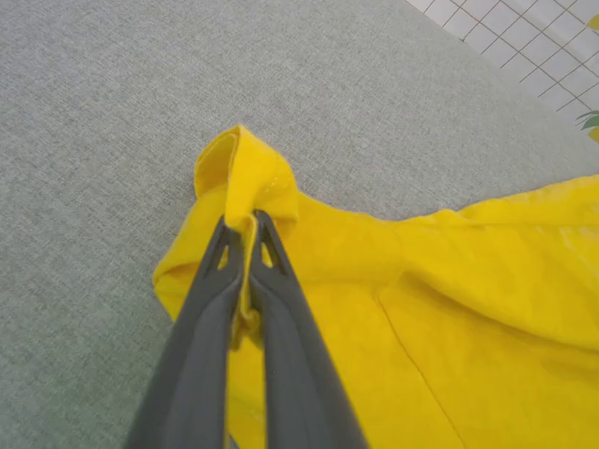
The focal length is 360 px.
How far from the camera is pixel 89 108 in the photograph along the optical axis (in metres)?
0.145

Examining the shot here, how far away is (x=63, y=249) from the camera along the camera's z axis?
120 mm

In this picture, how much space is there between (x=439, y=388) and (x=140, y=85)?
0.188 meters

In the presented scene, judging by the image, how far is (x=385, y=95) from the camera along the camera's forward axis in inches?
9.14

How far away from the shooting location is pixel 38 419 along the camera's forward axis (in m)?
0.102

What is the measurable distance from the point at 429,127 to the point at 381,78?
0.143ft

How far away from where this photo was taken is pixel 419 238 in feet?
0.583

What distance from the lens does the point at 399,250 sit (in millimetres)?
167

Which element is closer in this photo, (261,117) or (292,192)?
(292,192)

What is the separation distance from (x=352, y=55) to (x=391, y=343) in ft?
0.586

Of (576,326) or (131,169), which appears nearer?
(131,169)

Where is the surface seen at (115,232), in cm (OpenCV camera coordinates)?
(-7.0, 0.3, 13.0)

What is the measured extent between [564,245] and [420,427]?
132 mm

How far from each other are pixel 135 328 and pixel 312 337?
0.261 feet

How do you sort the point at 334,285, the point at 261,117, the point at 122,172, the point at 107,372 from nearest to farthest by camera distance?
the point at 107,372 → the point at 122,172 → the point at 334,285 → the point at 261,117

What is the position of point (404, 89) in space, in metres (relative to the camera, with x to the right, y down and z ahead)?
(0.067, -0.088, 0.245)

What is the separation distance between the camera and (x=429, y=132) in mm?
232

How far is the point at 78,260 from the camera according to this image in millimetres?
121

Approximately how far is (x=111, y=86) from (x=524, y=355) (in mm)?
228

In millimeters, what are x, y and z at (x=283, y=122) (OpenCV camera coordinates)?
(-8, -53, 186)

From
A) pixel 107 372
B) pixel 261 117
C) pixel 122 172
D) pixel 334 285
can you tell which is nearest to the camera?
pixel 107 372

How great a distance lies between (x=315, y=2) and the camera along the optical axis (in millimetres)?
256
